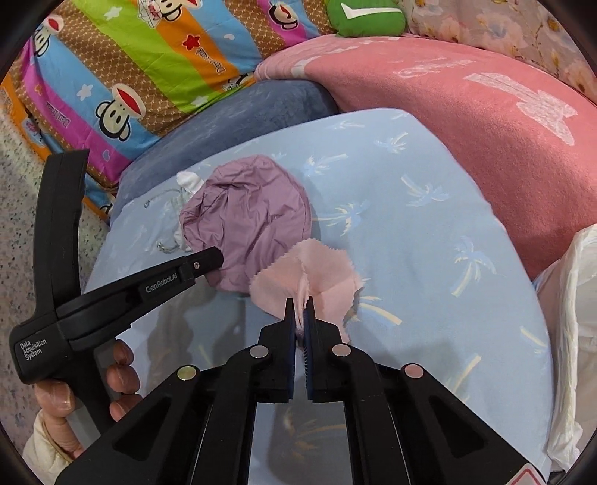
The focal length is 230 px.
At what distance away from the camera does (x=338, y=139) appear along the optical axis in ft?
0.914

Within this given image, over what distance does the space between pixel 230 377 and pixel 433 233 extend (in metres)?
0.174

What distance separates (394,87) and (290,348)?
1.391 feet

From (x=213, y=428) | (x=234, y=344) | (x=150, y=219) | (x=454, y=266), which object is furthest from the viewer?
(x=150, y=219)

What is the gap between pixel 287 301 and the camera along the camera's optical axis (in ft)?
0.392

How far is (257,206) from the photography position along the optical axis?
0.204 m

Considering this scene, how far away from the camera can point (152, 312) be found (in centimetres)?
21.5

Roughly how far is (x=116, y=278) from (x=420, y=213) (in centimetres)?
42.5

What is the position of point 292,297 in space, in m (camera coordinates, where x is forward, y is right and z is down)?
(0.135, -0.004, 0.027)

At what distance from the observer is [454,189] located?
0.181m

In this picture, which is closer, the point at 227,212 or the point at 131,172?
the point at 227,212

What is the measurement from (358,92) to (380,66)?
0.087 metres

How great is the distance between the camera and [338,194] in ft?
0.725

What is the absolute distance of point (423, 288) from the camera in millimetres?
146

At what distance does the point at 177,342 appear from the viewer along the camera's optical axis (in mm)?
183

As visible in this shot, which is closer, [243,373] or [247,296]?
[243,373]

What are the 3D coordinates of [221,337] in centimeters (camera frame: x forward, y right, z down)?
(17.4, -6.5, 7.1)
